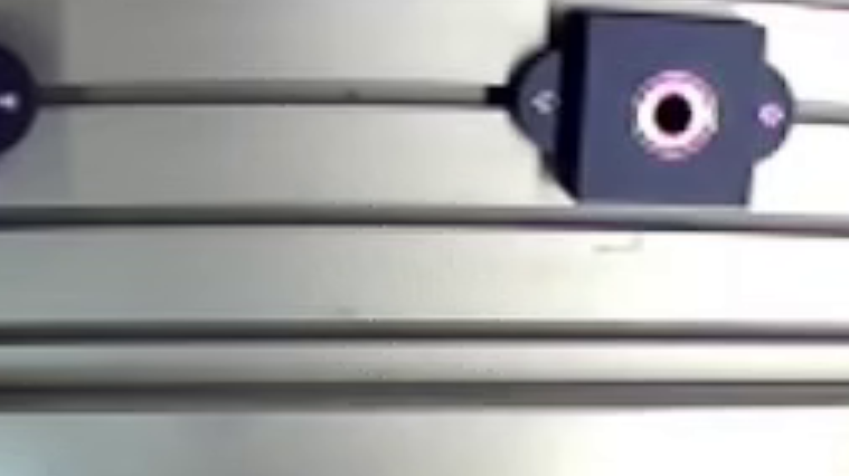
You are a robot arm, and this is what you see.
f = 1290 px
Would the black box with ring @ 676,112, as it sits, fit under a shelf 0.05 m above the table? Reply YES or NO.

YES

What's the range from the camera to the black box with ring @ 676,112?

~0.483 m

